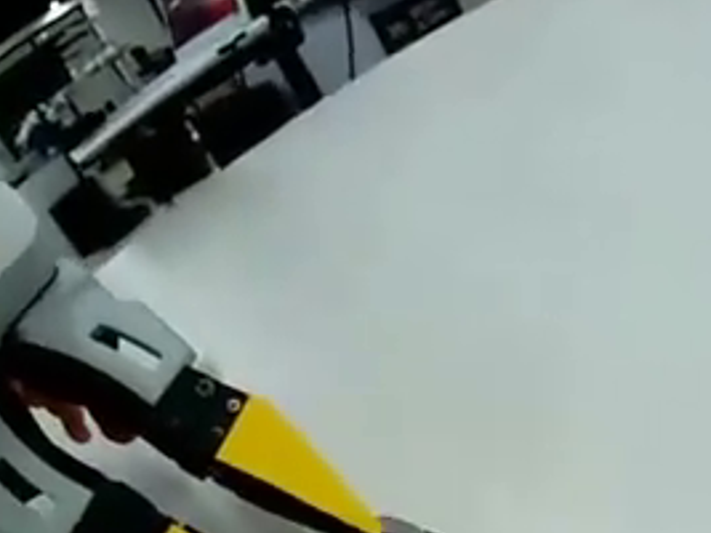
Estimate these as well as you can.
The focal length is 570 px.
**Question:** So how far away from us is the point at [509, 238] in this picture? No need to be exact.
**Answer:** 248 millimetres

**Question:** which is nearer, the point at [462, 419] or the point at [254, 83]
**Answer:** the point at [462, 419]

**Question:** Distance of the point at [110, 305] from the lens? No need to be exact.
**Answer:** 159 millimetres

